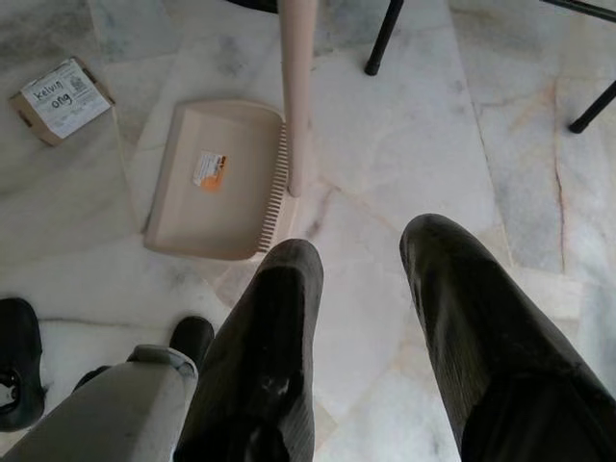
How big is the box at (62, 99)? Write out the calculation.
Physical size ≈ 12.4 cm
Edge pixels: (27, 125), (93, 78)
Apparent size = √((93 - 27)² + (125 - 78)²) = 81 px
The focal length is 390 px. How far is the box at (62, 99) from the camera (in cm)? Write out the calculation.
Depth = focal length · physical size / apparent size = 390 · 12.4 / 81 = 59.7 cm
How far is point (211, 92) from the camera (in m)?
0.669
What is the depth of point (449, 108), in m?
0.719
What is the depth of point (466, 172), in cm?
71.5
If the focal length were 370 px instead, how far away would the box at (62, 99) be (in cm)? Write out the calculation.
Depth = focal length · physical size / apparent size = 370 · 12.4 / 81 = 56.6 cm
